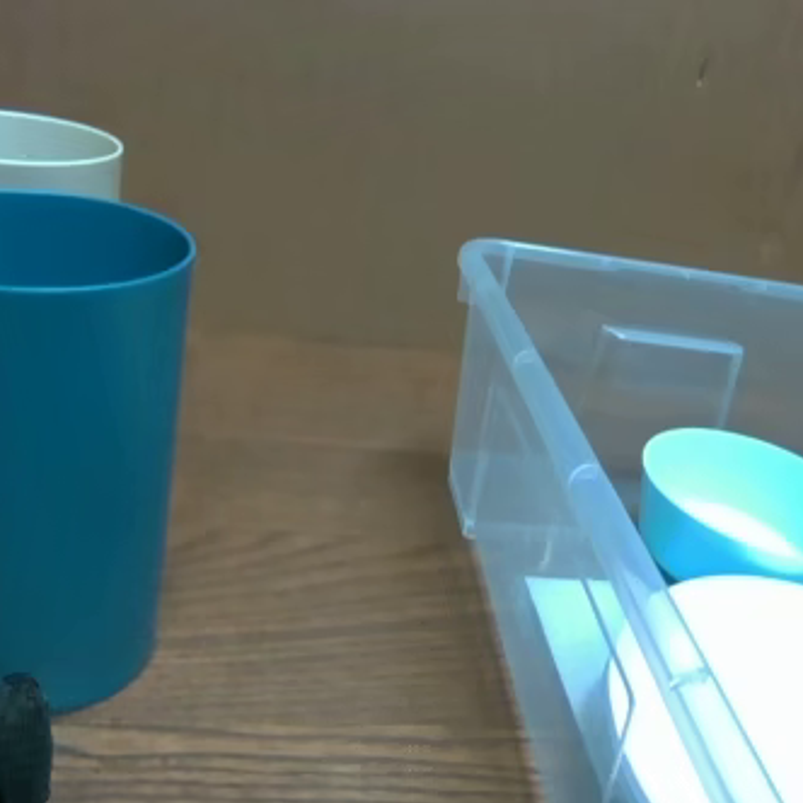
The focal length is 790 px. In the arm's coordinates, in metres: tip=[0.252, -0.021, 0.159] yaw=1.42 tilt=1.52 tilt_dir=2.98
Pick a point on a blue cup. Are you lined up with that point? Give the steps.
Blue cup: at (753, 511)
Where the gripper would land if lowered vertically: below the picture
Offset right in the picture ≈ 0.204 m
Offset up in the picture ≈ 0.299 m
Picture right, in the arm's axes = (cos(yaw), sin(yaw)) = (cos(1.42), sin(1.42)) = (0.150, 0.989)
Picture up, in the arm's axes = (-sin(yaw), cos(yaw)) = (-0.989, 0.150)
Move = offset right × picture right + offset up × picture up = 0.204 × (0.150, 0.989) + 0.299 × (-0.989, 0.150) = (-0.265, 0.247) m
New position = tip + move = (0.252, -0.021) + (-0.265, 0.247) = (-0.013, 0.226) m
Distance to move = √((-0.265)² + 0.247²) = 0.362 m
Lined up (within 0.02 m)? 0.362 ≥ 0.02, so no
